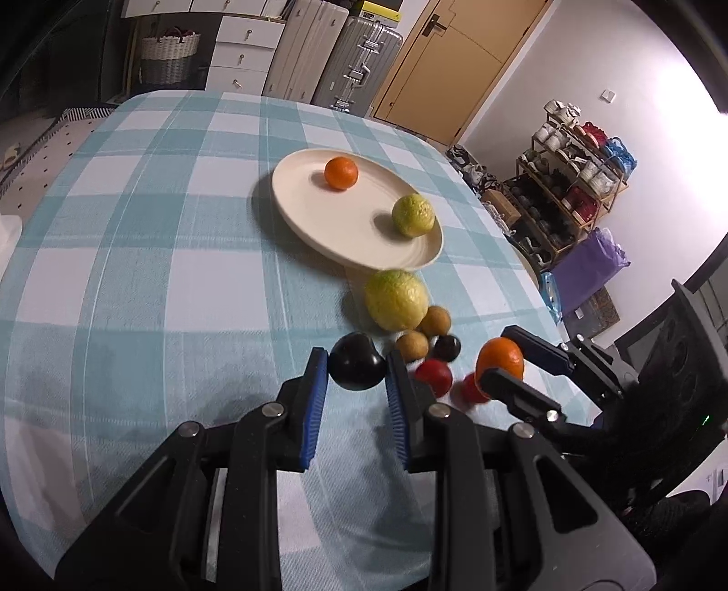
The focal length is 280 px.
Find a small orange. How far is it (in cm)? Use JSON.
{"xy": [341, 172], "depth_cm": 34.2}
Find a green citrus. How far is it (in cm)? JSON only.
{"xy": [413, 214], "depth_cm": 32.5}
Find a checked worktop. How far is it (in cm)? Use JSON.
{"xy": [137, 227], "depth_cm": 21.2}
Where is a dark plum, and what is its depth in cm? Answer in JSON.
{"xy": [356, 368], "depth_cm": 11.9}
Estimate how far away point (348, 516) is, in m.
0.15
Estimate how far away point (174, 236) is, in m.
0.23
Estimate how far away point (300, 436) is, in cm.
7.1
